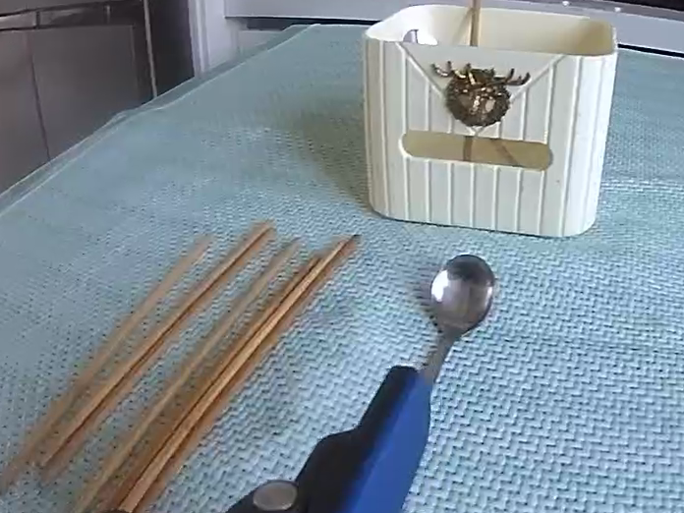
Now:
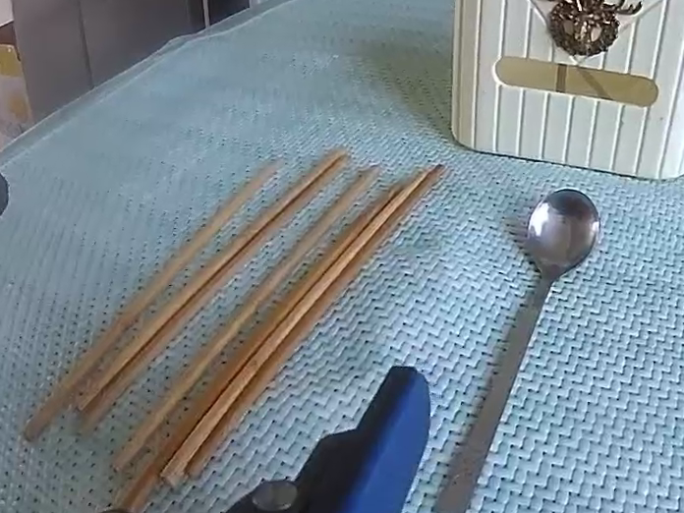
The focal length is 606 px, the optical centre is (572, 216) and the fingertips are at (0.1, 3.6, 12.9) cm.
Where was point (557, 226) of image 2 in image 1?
[457, 291]
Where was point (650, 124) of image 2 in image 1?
[548, 186]
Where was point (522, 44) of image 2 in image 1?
[423, 119]
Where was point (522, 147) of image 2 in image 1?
[432, 214]
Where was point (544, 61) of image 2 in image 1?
[445, 133]
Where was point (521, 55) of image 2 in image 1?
[423, 129]
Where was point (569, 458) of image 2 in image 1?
[460, 502]
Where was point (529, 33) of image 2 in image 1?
[429, 108]
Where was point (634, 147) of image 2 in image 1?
[535, 209]
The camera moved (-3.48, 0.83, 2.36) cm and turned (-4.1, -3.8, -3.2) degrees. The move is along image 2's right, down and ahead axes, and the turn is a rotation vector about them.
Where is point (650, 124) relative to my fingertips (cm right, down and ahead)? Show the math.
Match in image 1: (548, 186)
Lens distortion: small
Corrected for the turn = (548, 186) rotated by (4.1, 3.8, 3.2) degrees = (591, 142)
Parallax in x = 591 − 650 = -59 px
Pixels from centre = 591 − 572 = 19 px
Depth = (focal length × move right − pixels from centre × move ahead) ÷ parallax = (606 × (-3.48) − 19 × 2.36) ÷ (-59) = (-2108.88 − 44.84) ÷ (-59) = -2153.72 ÷ (-59) = 36.5 cm
Right of the camera = (x − centre x) × depth ÷ focal length = (650 − 572) × 36.5 ÷ 606 = 4.7 cm
Down from the camera = (y − centre y) × depth ÷ focal length = (124 − 216) × 36.5 ÷ 606 = -5.5 cm
From the fingertips = (right, down, depth) − fingertips = (4.7, -5.5, 36.5) − (0.1, 3.6, 12.9) = (4.6, -9.1, 23.6) cm
Between the fingers? no
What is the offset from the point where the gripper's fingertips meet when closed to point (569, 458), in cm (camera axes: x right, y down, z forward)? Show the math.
Match in image 1: (460, 502)
Lens distortion: too large to triangulate
Estimated depth ≈ 20.8 cm
Right of the camera ≈ -0.1 cm
Down from the camera ≈ 8.8 cm
From the fingertips = (right, down, depth) − fingertips = (-0.1, 8.8, 20.8) − (0.1, 3.6, 12.9) = (-0.2, 5.2, 7.9) cm
Between the fingers? no
